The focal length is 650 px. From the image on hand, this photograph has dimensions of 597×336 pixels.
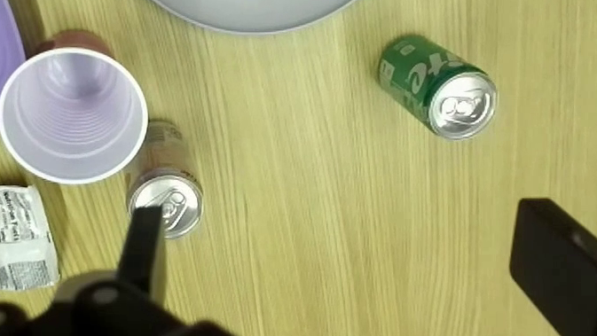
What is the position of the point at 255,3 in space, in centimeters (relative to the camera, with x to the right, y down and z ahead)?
(-3.5, -13.1, 51.4)

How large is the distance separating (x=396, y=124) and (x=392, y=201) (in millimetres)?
81

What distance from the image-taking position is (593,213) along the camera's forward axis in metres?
0.72

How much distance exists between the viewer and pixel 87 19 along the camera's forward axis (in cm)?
48.4

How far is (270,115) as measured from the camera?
56.5cm

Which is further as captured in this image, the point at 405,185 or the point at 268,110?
the point at 405,185

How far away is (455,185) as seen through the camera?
655 mm

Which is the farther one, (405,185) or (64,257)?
(405,185)

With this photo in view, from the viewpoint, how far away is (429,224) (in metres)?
0.67

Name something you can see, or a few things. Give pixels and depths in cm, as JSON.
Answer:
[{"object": "crumpled white foil wrapper", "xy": [16, 242], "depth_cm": 51.9}]

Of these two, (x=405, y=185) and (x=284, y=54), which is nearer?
(x=284, y=54)

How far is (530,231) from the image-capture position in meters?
0.16

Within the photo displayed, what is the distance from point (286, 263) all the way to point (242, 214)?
0.07m

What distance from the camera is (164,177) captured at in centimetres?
44.7

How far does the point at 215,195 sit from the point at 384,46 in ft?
0.65

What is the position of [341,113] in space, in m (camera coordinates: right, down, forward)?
(0.037, -0.048, 0.585)

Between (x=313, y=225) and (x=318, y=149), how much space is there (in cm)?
8.0

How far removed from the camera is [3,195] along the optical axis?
1.645 feet
